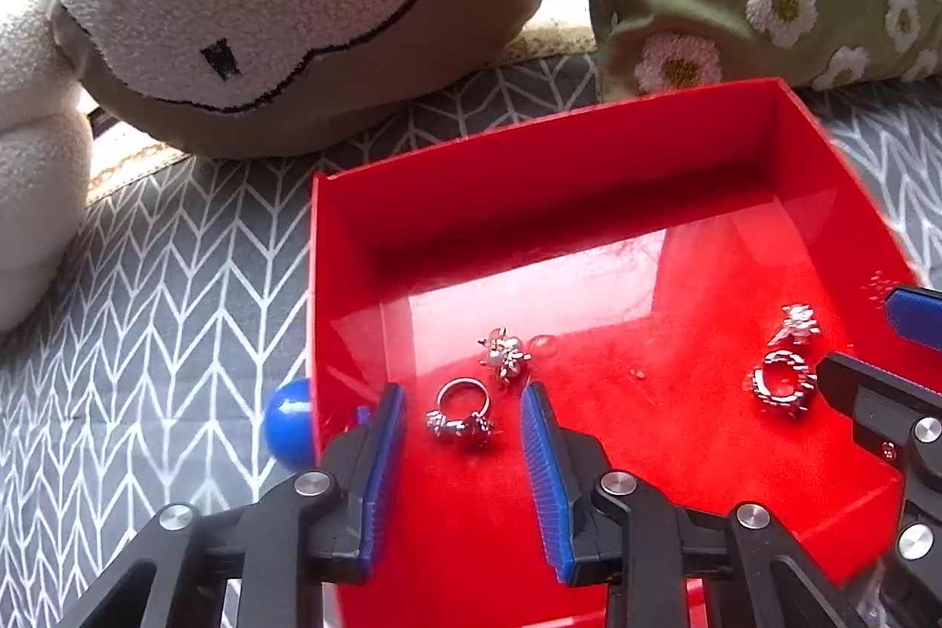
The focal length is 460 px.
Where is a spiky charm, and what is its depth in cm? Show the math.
Position in the image: (503, 355)
Endpoints: (487, 336), (521, 373)
Apparent size = √((521 - 487)² + (373 - 336)²) = 50 px
Actual size ≈ 2.0 cm
Depth = focal length × actual size / apparent size = 460 × 2.0 / 50 = 18.4 cm
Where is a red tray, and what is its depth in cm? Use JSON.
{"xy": [346, 234], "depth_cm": 18.0}
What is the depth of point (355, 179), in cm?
17.2
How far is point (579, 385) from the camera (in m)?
0.166
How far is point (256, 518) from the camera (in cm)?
6.6
